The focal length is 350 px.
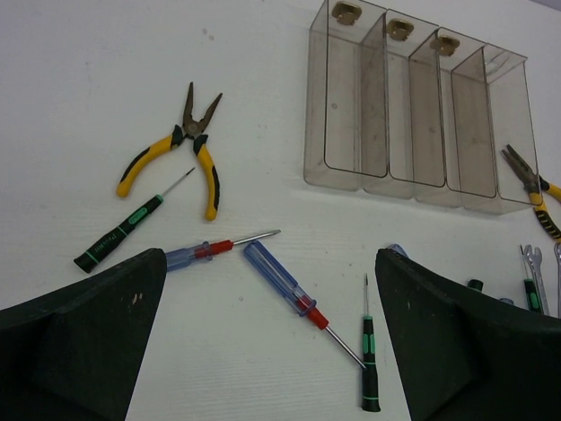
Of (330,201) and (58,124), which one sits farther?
(330,201)

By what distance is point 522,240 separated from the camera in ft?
1.628

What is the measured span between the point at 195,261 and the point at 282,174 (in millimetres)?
138

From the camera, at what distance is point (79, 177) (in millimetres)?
336

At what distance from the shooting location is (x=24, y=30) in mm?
353

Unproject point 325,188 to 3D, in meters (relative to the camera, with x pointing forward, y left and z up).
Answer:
(0.416, -0.053, 0.026)

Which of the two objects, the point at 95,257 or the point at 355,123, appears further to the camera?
the point at 355,123

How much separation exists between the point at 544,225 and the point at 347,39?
1.304 feet

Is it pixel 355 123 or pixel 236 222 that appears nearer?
pixel 236 222

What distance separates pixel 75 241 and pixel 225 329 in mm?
163

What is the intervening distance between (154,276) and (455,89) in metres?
0.543

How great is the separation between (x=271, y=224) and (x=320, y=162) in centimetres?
8.5

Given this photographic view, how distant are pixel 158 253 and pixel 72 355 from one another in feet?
0.207

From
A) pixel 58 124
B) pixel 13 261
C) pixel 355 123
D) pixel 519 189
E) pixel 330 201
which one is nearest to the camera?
pixel 13 261

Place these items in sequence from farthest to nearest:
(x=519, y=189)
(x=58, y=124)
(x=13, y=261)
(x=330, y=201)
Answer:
1. (x=519, y=189)
2. (x=330, y=201)
3. (x=58, y=124)
4. (x=13, y=261)

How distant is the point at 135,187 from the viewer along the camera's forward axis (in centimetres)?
35.0

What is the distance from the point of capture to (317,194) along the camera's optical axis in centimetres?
41.1

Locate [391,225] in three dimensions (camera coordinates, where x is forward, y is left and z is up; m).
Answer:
(0.432, -0.138, -0.019)

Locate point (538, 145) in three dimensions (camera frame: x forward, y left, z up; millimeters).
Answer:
(556, -415, 104)

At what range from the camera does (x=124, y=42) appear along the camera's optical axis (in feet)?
1.254

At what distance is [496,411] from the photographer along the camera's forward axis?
6.9 centimetres

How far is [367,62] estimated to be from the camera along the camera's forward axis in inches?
18.09

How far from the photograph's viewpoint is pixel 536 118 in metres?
0.571
